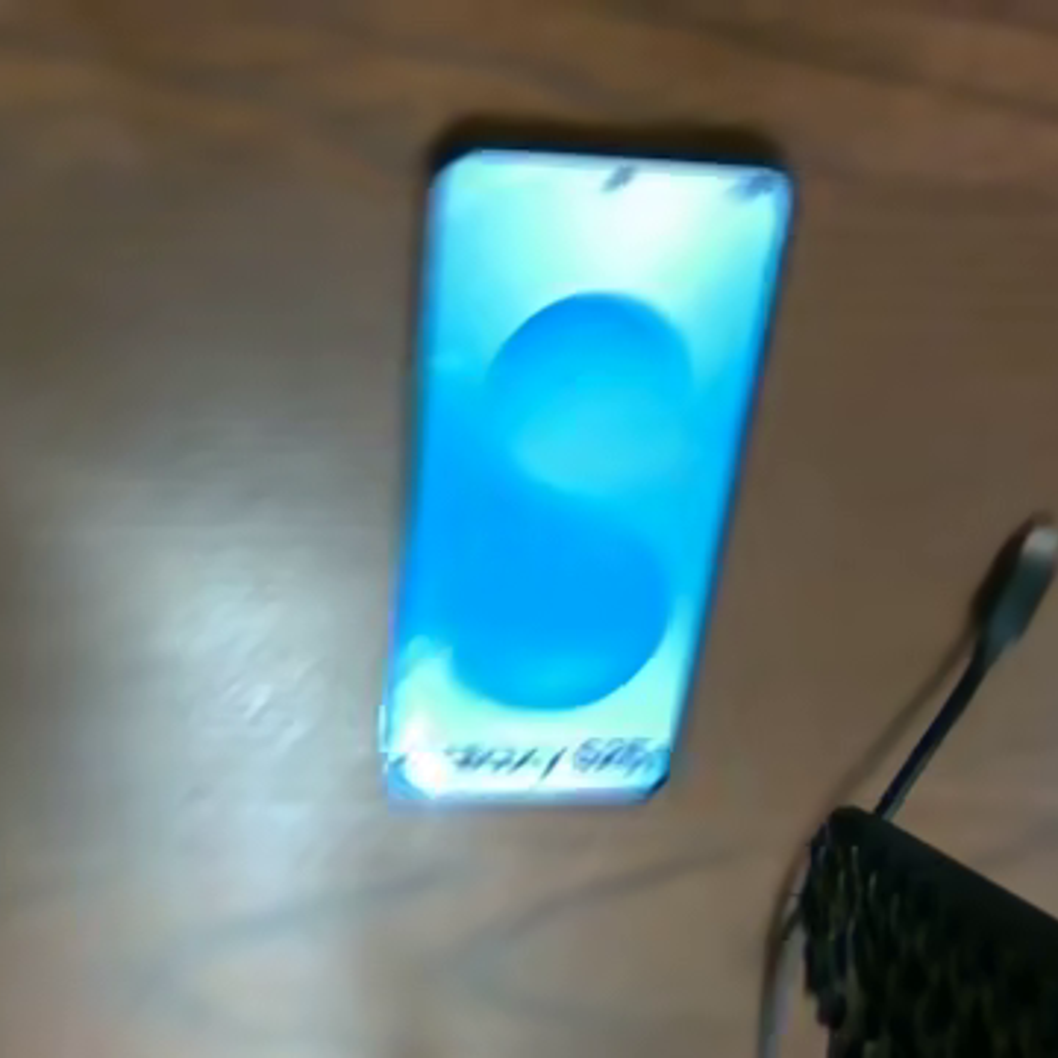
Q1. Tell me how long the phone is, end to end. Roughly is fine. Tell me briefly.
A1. Based on the photo, the length of the phone is estimated at 6 inches.

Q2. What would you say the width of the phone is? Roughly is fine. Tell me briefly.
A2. The real-world width of the phone is close to 3 inches.

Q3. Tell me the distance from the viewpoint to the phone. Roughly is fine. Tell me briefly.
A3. The camera is separated from the phone by 8 inches.

